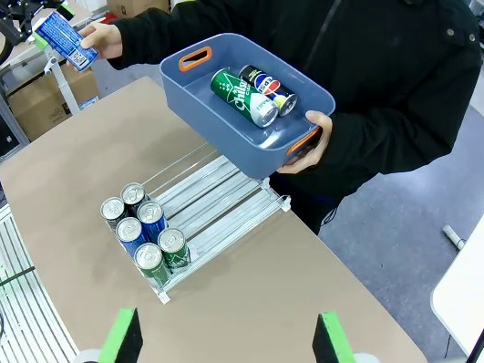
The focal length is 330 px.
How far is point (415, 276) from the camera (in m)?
1.64
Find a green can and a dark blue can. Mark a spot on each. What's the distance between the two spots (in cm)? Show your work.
Green can: pixel (241, 96), depth ≈ 55.5 cm
Dark blue can: pixel (270, 87), depth ≈ 55.9 cm
Offset in the image plane ≈ 5.8 cm
Depth offset = 55.9 − 55.5 = 0.4 cm
Total distance = √(offset in the image plane² + depth offset²) = √(5.8² + 0.4²) = 5.8 cm
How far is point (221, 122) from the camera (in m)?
0.51
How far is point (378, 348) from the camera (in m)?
0.64
